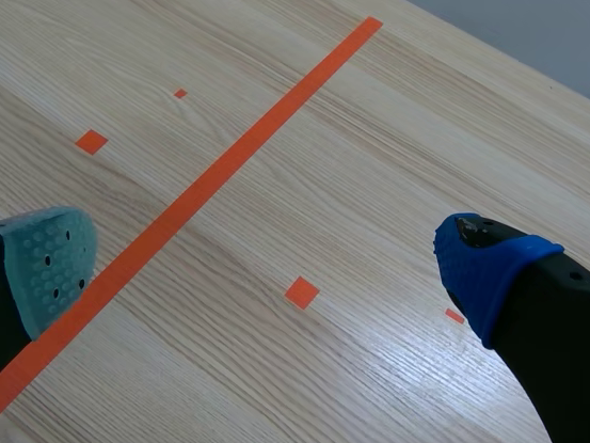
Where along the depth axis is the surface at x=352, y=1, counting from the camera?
roughly 48.7 cm
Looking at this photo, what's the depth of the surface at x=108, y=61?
roughly 39.2 cm
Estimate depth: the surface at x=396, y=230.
roughly 35.0 cm
